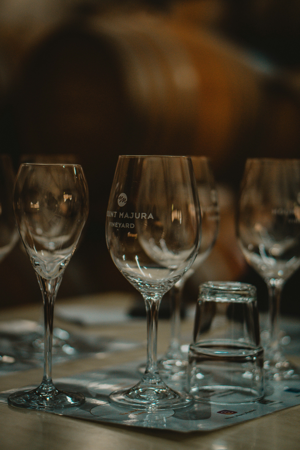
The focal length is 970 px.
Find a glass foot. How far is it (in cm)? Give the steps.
Location: (150, 395)
Endpoints: (110, 394), (192, 397)
Span in pixels = √((192 − 110)² + (397 − 394)²) = 82 px
Real span ≈ 6.5 cm
Distance from the camera = focal length × real span / span in pixels = 970 × 6.5 / 82 = 76.9 cm
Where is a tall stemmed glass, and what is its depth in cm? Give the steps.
Location: (153, 249)
Endpoints: (151, 408), (154, 156)
Span in pixels = √((154 − 151)² + (408 − 156)²) = 252 px
Real span ≈ 19.5 cm
Distance from the camera = focal length × real span / span in pixels = 970 × 19.5 / 252 = 75.1 cm
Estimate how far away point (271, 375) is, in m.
0.87
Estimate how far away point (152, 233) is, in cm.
74.0
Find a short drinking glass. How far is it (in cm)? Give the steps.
Location: (226, 344)
Endpoints: (226, 282), (226, 402)
Span in pixels = 402 − 282 = 120 px
Real span ≈ 9.9 cm
Distance from the camera = focal length × real span / span in pixels = 970 × 9.9 / 120 = 80.0 cm
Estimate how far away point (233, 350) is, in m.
0.80
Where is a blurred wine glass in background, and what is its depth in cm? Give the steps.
Location: (207, 244)
Endpoints: (169, 375), (207, 159)
Span in pixels = √((207 − 169)² + (375 − 159)²) = 219 px
Real span ≈ 21.2 cm
Distance from the camera = focal length × real span / span in pixels = 970 × 21.2 / 219 = 93.9 cm
